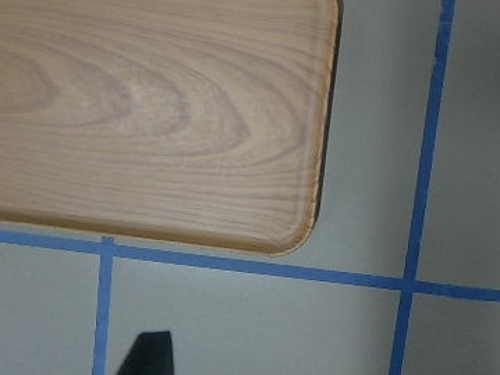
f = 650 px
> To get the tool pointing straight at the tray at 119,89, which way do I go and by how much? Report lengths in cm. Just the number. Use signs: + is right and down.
-16.7, -3.7
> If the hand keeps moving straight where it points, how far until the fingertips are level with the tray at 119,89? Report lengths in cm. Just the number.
34.4
